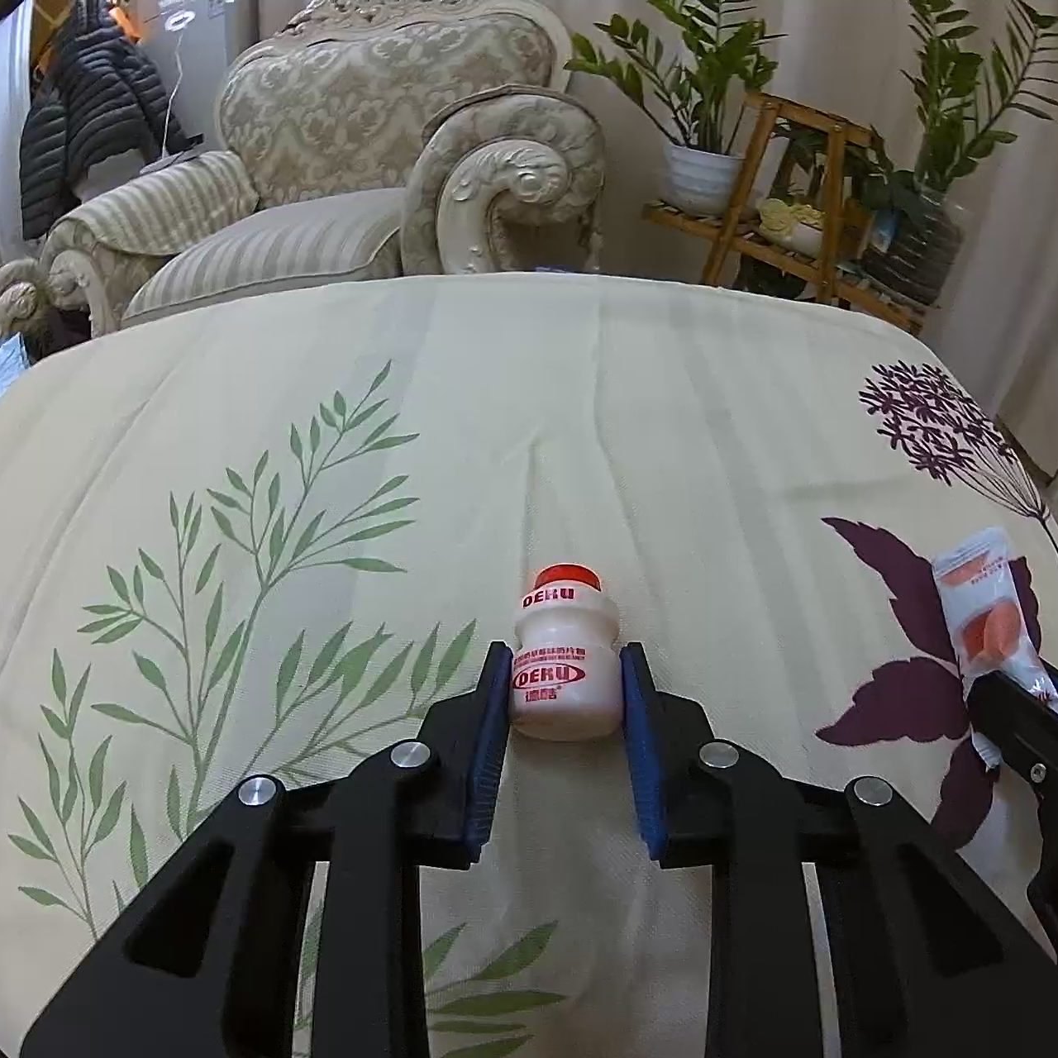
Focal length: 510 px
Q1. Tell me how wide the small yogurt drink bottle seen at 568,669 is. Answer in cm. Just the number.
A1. 2.2

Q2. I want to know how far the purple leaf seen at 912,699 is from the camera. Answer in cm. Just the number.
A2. 12.1

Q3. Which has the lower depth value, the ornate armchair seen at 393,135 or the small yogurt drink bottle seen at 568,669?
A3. small yogurt drink bottle

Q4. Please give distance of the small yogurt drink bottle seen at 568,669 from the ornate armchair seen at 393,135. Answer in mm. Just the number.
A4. 1447

